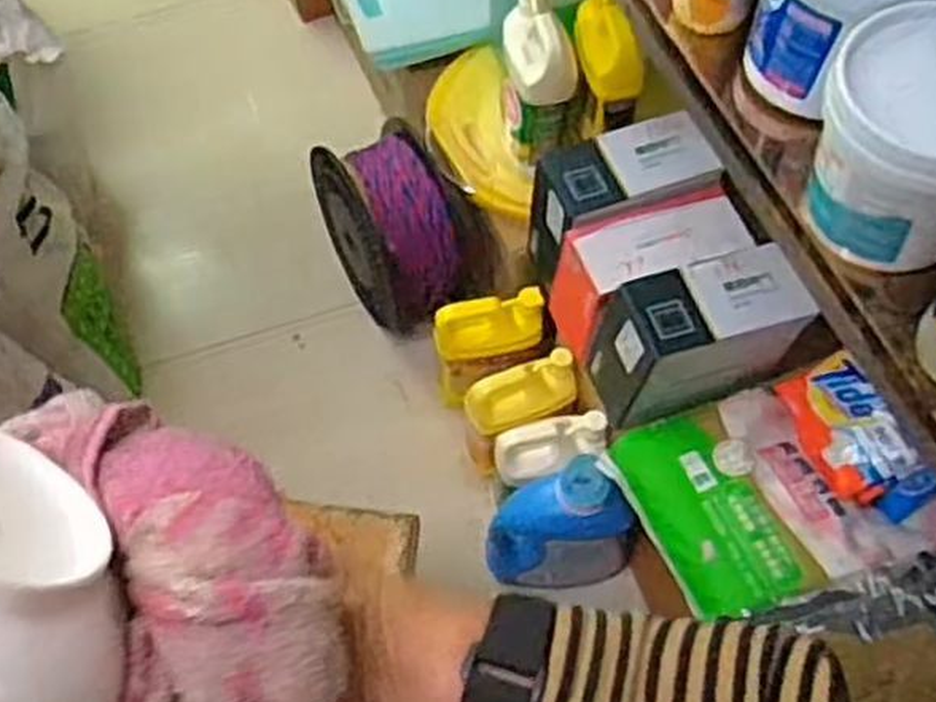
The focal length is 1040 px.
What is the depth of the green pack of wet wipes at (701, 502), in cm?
113.3
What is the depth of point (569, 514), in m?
1.238
